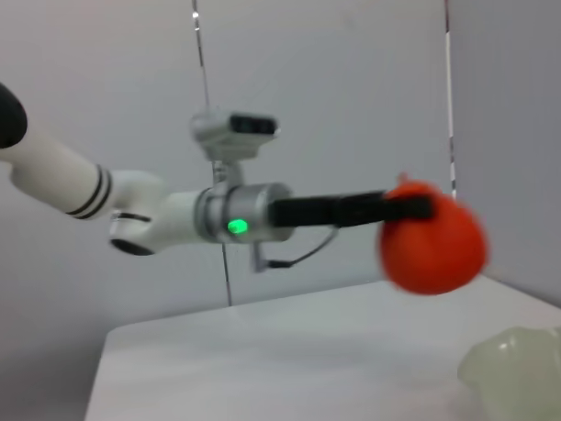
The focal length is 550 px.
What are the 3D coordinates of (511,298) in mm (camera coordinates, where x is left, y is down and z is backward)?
(-334, 127, -806)

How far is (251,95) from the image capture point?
86.2cm

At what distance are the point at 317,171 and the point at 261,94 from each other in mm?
152

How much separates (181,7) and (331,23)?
0.759ft

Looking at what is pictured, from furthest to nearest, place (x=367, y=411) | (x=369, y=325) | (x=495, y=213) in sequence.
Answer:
(x=495, y=213) → (x=369, y=325) → (x=367, y=411)

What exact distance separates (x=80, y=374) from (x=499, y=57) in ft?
2.566

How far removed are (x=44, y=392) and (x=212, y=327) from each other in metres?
0.283

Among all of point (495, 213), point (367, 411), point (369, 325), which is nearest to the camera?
point (367, 411)

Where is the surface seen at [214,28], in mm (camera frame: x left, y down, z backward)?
(98, -271, -835)

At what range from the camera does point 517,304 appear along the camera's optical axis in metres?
0.783

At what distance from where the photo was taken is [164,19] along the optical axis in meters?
0.817

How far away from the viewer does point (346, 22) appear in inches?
34.57

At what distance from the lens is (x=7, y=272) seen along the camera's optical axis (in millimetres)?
818

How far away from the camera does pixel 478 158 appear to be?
0.891m

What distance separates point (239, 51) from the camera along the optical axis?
2.781ft

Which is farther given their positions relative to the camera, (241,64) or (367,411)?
(241,64)

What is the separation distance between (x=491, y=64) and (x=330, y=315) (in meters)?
0.440

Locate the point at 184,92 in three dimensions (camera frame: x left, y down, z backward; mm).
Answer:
(145, -178, -839)

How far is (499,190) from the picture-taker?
0.849m

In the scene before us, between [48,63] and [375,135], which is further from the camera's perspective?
[375,135]

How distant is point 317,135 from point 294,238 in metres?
0.172

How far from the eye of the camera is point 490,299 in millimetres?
810

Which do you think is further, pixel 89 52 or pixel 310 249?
pixel 310 249
